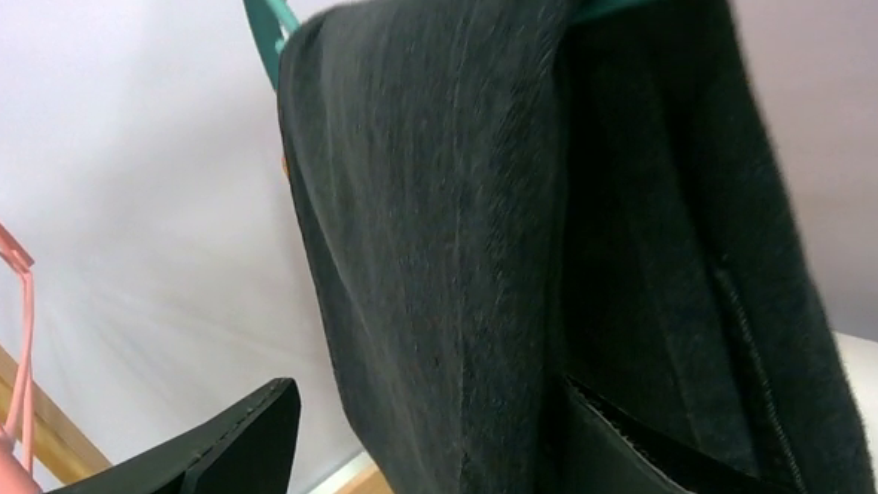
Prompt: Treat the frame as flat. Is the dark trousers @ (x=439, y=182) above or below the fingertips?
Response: above

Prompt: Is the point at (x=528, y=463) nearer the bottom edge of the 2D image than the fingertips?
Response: yes

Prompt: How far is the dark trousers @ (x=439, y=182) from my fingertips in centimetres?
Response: roughly 5.4 cm

